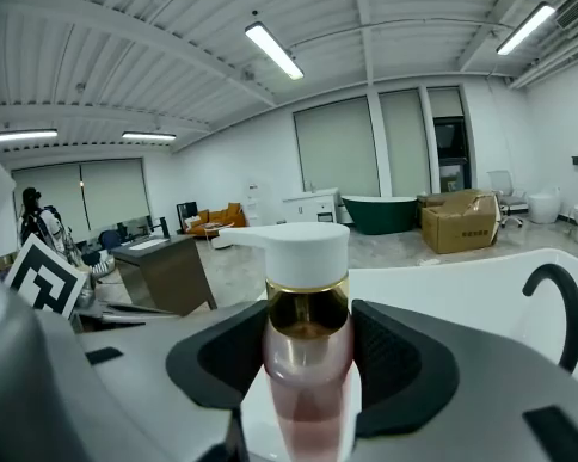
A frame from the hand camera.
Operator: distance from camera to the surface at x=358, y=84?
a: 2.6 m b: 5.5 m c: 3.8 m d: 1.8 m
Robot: a
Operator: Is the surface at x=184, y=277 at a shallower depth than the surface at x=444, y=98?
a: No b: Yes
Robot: b
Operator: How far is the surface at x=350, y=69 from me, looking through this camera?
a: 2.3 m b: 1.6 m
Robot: a
